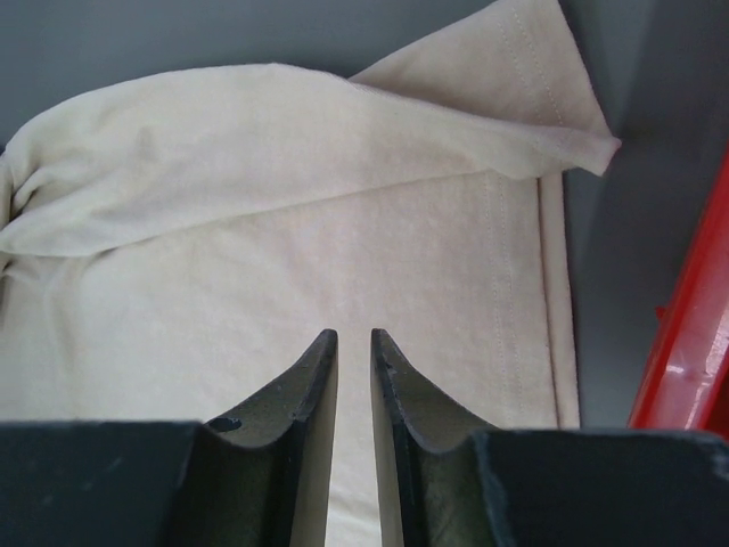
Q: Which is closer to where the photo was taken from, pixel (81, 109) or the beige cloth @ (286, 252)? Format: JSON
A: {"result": "beige cloth @ (286, 252)"}
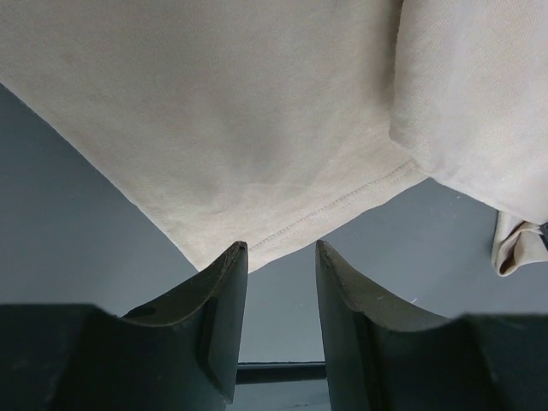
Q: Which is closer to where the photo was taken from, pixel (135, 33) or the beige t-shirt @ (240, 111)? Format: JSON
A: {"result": "pixel (135, 33)"}
